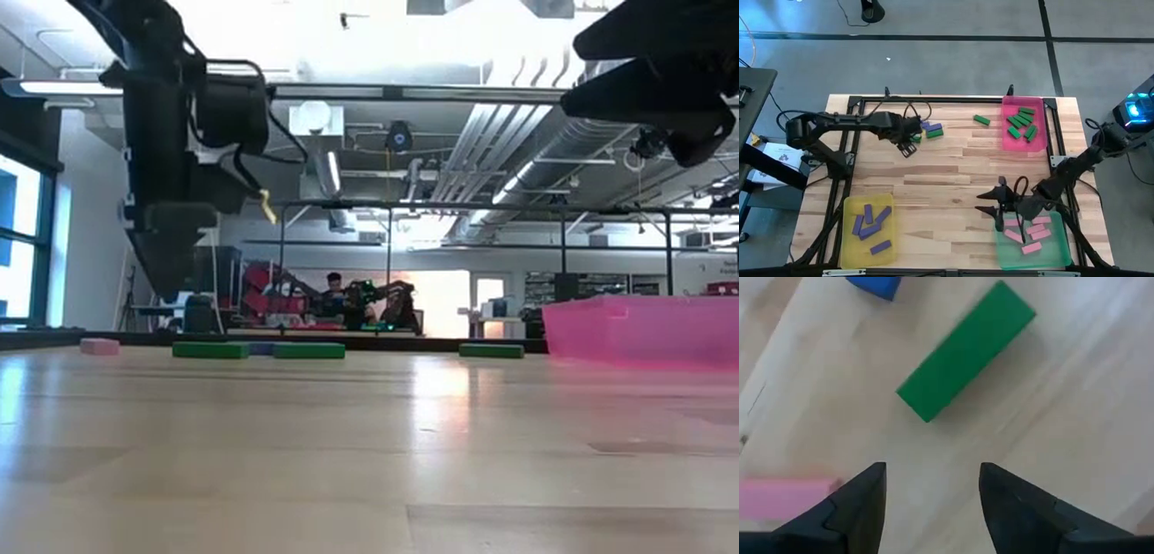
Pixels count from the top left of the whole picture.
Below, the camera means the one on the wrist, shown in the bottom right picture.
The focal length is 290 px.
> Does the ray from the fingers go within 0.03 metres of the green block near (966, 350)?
no
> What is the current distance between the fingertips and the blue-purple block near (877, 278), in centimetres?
10.9 centimetres, roughly.
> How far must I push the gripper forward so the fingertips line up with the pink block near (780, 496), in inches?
3.1 inches from the fingertips.
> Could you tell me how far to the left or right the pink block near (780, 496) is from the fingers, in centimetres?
I'd say 10.3 centimetres left.
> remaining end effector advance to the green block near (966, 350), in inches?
Roughly 2.1 inches ahead of the tips.
